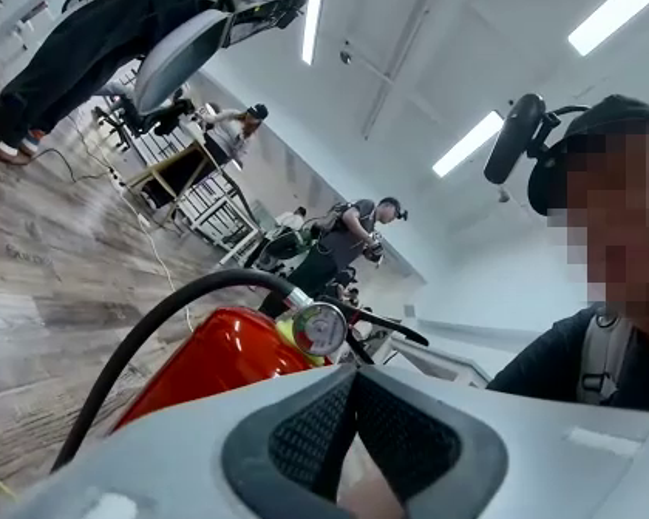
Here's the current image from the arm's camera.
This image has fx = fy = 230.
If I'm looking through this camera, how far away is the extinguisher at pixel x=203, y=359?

about 0.13 m

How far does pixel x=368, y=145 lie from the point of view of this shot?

about 3.98 m

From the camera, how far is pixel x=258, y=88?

about 3.89 m

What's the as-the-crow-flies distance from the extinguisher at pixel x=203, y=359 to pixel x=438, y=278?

about 4.07 m

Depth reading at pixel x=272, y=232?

about 3.62 m

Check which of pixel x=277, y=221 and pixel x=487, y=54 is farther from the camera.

pixel x=277, y=221

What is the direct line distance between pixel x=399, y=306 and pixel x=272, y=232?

about 2.53 m

